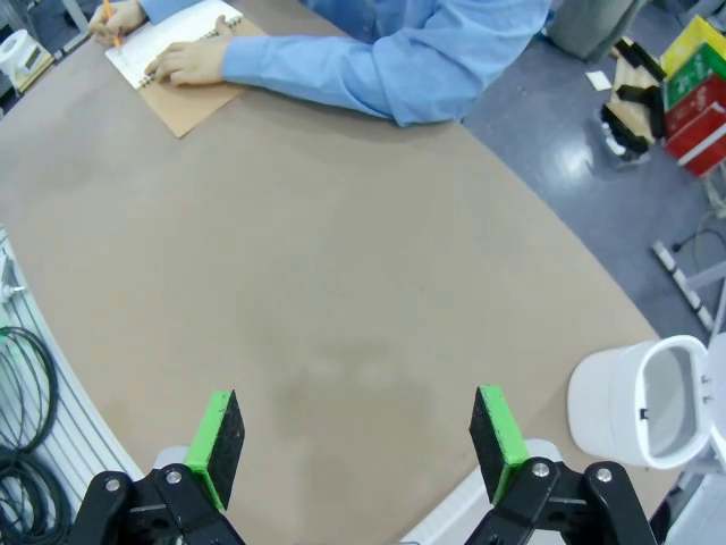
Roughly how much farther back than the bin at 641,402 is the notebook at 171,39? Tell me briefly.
by 22 centimeters
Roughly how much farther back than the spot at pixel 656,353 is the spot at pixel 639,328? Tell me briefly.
by 9 centimeters
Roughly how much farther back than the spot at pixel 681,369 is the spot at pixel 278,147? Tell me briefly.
by 13 centimeters
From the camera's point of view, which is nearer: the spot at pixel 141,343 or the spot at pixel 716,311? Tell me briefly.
I'd say the spot at pixel 141,343.
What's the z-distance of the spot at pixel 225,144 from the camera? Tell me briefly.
50 centimeters.
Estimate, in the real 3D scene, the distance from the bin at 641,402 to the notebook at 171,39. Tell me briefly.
Estimated: 80 centimeters.
